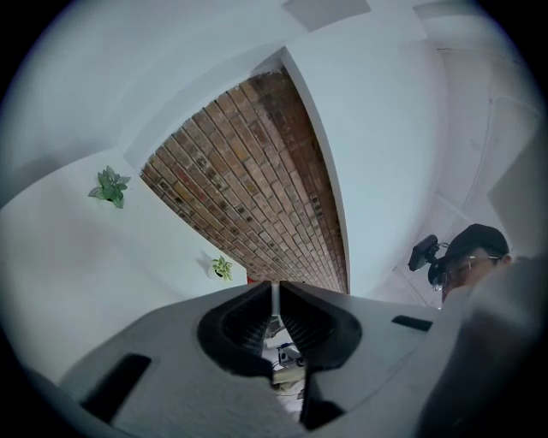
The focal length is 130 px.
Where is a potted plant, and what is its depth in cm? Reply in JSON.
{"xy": [219, 269], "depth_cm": 40.1}
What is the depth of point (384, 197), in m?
0.76
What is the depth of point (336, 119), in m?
0.41
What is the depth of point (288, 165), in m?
0.64
